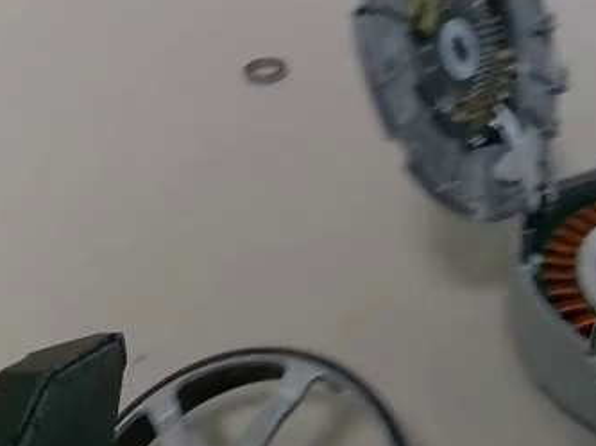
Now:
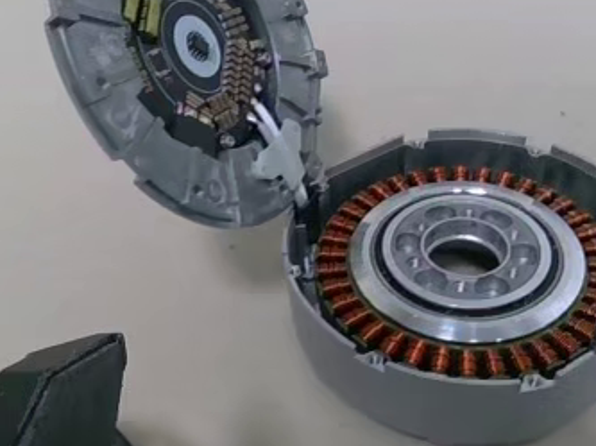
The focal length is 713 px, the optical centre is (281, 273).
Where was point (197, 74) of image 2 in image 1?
[457, 74]
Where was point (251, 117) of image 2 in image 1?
[493, 122]
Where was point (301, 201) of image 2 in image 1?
[533, 207]
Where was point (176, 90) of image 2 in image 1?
[439, 87]
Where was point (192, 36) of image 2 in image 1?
[456, 39]
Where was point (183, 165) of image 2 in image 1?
[440, 156]
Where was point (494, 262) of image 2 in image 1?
out of view
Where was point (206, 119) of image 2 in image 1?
[460, 117]
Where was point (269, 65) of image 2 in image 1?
[516, 75]
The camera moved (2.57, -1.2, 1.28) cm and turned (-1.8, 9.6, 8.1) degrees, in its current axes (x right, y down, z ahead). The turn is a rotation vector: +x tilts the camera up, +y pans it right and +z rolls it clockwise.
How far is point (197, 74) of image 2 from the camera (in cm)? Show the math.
Same point in image 1: (457, 74)
Lens distortion: small
Without the rotation = (457, 74) rotated by (1.8, -9.6, -8.1) degrees = (305, 40)
Shift in x = 305 - 197 = 108 px
Pixels from centre = 305 - 281 = 24 px
Depth = (focal length * move right - pixels from centre * move ahead) / shift = (713 * 2.57 - 24 * 1.28) / 108 = (1832.41 - 30.72) / 108 = 1801.69 / 108 = 16.7 cm
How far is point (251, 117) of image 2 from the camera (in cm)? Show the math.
Same point in image 1: (493, 122)
Lens distortion: small
Without the rotation = (493, 122) rotated by (1.8, -9.6, -8.1) degrees = (345, 84)
Shift in x = 345 - 251 = 94 px
Pixels from centre = 345 - 281 = 64 px
Depth = (focal length * move right - pixels from centre * move ahead) / shift = (713 * 2.57 - 64 * 1.28) / 94 = (1832.41 - 81.92) / 94 = 1750.49 / 94 = 18.6 cm
